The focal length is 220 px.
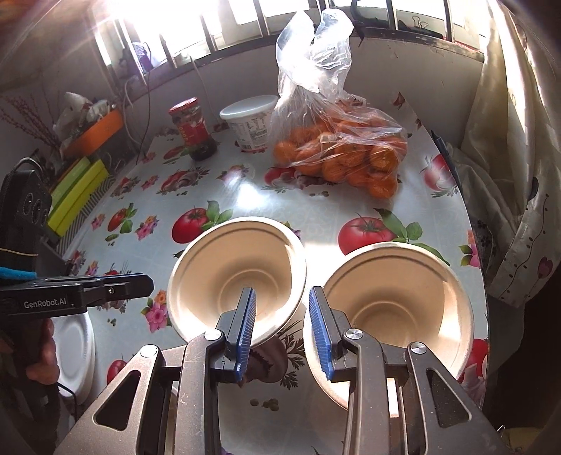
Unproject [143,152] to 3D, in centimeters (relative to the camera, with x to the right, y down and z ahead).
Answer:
(-44.6, -27.9, 55.9)

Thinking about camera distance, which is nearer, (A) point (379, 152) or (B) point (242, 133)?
(A) point (379, 152)

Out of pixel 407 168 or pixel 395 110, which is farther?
pixel 395 110

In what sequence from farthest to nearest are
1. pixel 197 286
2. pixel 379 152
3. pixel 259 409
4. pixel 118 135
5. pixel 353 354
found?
pixel 118 135, pixel 379 152, pixel 197 286, pixel 259 409, pixel 353 354

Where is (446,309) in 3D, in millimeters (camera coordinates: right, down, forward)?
(136, 59, 131)

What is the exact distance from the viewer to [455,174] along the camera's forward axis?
250 mm

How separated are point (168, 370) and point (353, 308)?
0.152m

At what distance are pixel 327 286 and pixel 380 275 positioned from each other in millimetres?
52

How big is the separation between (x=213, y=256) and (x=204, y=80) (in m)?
0.497

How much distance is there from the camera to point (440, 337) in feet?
0.417

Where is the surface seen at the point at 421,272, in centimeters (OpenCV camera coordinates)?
(11.8, 2.9, 15.0)

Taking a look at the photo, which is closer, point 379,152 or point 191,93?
point 379,152

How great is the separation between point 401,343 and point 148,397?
0.186 m

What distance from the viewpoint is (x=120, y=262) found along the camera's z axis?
0.976 feet

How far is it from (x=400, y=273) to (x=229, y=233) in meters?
0.169

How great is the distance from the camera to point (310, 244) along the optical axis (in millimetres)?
240

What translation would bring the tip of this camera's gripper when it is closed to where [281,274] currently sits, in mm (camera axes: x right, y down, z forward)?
(0, -1, 76)

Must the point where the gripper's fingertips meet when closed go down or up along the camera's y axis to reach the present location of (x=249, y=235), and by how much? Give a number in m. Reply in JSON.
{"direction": "up", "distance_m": 0.038}

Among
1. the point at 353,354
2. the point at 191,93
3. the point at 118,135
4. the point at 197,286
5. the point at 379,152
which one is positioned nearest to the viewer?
the point at 353,354

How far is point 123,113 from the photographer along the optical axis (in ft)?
1.689

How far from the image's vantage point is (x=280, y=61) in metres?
0.157

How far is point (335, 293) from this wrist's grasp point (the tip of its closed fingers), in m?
0.050

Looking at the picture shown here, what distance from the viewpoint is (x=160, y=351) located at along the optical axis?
0.066 metres

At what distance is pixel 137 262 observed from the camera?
0.287 meters

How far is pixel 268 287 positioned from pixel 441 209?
23.3 cm

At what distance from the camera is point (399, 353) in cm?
6.6

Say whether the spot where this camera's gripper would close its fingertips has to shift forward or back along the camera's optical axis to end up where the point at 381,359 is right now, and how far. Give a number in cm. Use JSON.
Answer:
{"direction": "back", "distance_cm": 6.9}
